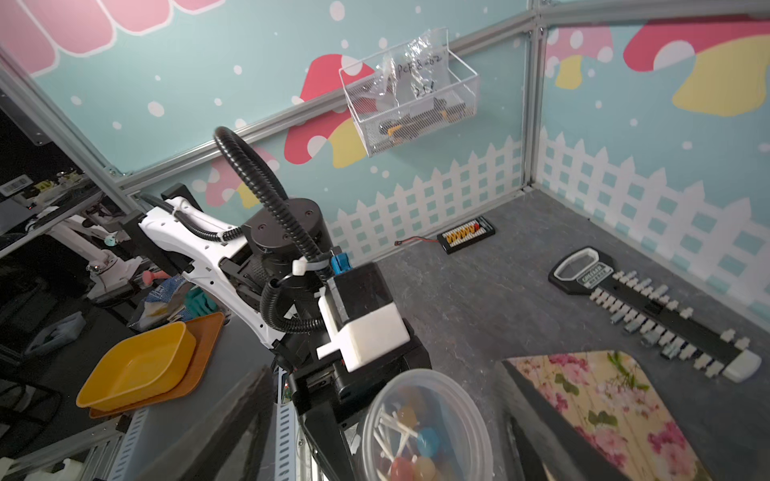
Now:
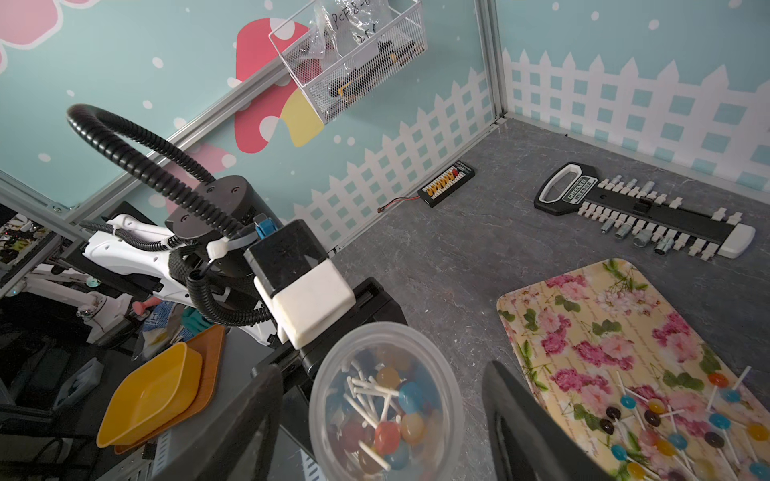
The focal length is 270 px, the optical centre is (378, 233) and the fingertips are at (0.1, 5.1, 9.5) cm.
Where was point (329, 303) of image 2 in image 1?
[390, 341]
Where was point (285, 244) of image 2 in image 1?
[362, 281]
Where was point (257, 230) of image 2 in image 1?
[332, 258]
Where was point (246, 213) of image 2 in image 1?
[314, 236]
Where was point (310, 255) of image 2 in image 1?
[379, 295]
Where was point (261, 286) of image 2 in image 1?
[328, 308]
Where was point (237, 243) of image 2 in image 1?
[314, 266]
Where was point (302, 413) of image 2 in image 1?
[331, 428]
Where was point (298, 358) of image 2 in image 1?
[330, 376]
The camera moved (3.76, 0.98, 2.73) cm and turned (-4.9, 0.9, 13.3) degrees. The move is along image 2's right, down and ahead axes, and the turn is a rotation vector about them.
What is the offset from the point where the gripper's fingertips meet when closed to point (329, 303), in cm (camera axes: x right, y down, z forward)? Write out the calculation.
Match in image 1: (390, 341)
Lens distortion: small
Corrected for the turn = (390, 341) rotated by (4.9, -0.9, -13.3) degrees = (407, 310)
Parallax in x = 407 - 329 = 78 px
Pixels from centre = 407 - 378 = 29 px
Depth = (focal length · move right - pixels from centre · move ahead) / parallax = (270 · 3.76 - 29 · 2.73) / 78 = (1015.2 - 79.17) / 78 = 936.03 / 78 = 12.0 cm
Right of the camera ≈ -2.2 cm
Down from the camera ≈ 2.9 cm
From the fingertips = (right, down, depth) - fingertips = (-2.2, 2.9, 12.0) - (0.1, 5.1, 9.5) = (-2.3, -2.2, 2.5) cm
Between the fingers? no
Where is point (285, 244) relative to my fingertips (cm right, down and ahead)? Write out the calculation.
Match in image 1: (362, 281)
Lens distortion: small
Corrected for the turn = (362, 281) rotated by (4.9, -0.9, -13.3) degrees = (367, 261)
Parallax in x = 367 - 285 = 82 px
Pixels from centre = 367 - 378 = -11 px
Depth = (focal length · move right - pixels from centre · move ahead) / parallax = (270 · 3.76 - (-11) · 2.73) / 82 = (1015.2 - (-30.03)) / 82 = 1045.23 / 82 = 12.7 cm
Right of the camera = (x - centre x) · depth / focal length = (285 - 378) · 12.7 / 270 = -4.4 cm
Down from the camera = (y - centre y) · depth / focal length = (244 - 233) · 12.7 / 270 = 0.5 cm
From the fingertips = (right, down, depth) - fingertips = (-4.4, 0.5, 12.7) - (0.1, 5.1, 9.5) = (-4.5, -4.6, 3.2) cm
Between the fingers? no
